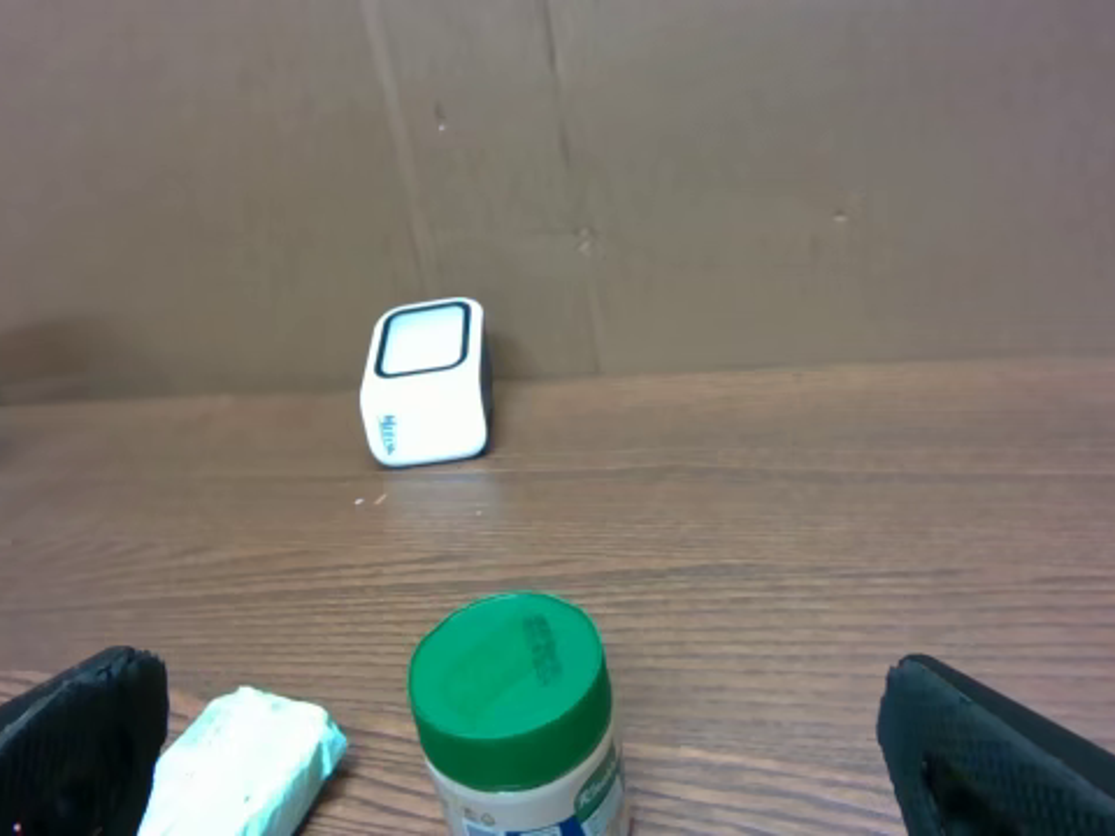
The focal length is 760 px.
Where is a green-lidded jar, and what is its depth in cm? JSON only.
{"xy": [509, 672], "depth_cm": 24.1}
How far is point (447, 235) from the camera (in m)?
0.640
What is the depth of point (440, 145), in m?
0.605
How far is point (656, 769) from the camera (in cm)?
29.3
